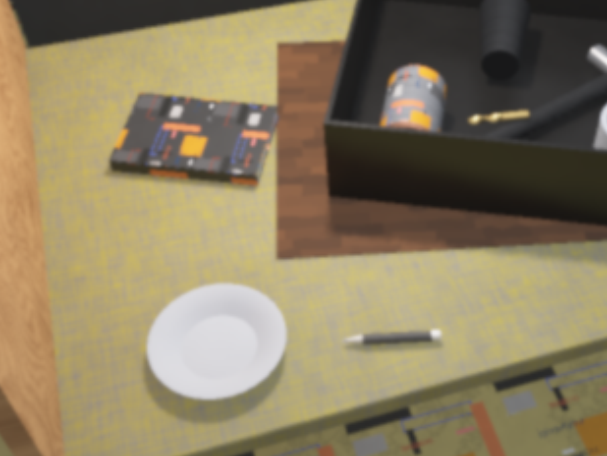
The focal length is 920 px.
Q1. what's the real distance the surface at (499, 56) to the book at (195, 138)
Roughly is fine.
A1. 40 cm.

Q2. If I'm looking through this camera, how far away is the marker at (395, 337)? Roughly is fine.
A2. 96 cm.

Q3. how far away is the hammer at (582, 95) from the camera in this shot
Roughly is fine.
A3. 116 cm.

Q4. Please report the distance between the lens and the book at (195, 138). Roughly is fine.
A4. 116 cm.

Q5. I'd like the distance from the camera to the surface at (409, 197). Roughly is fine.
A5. 108 cm.

